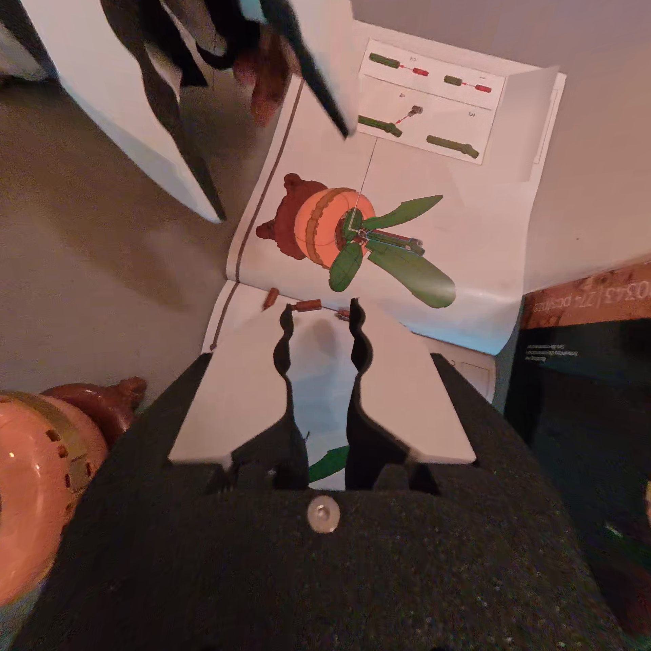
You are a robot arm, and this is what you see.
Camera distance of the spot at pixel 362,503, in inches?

2 in

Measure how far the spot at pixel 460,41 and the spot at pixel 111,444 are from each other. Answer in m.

0.33 m

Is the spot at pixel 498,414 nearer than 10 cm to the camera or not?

yes

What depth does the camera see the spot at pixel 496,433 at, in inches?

3 in

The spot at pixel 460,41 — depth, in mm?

188 mm

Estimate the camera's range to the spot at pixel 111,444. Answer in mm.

142 mm

